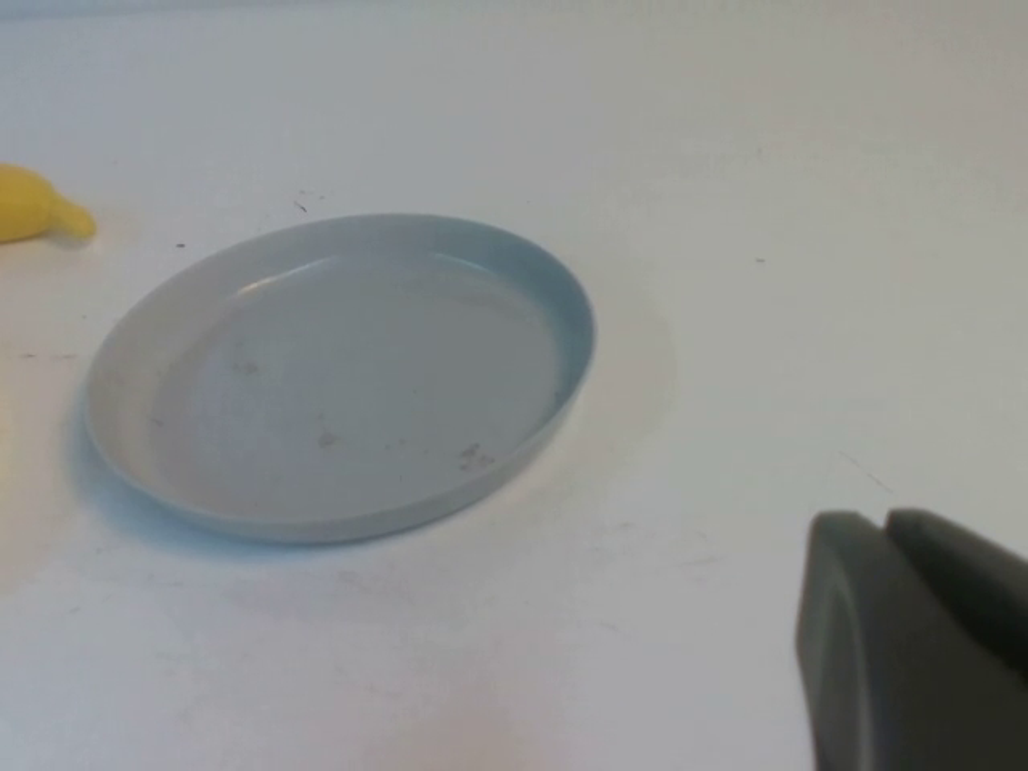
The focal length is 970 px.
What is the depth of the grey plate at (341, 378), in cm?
36.2
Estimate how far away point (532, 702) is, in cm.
27.6
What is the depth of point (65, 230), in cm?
48.9
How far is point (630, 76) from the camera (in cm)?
59.1
